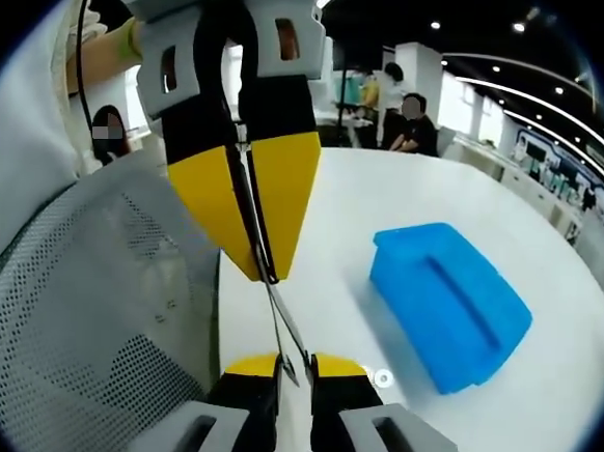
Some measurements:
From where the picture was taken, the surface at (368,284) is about 22 centimeters away.
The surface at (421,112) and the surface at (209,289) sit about 221 centimeters from each other.
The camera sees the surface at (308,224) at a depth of 32 centimeters.
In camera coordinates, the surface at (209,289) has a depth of 22 centimeters.
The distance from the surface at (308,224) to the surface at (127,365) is 28 centimeters.
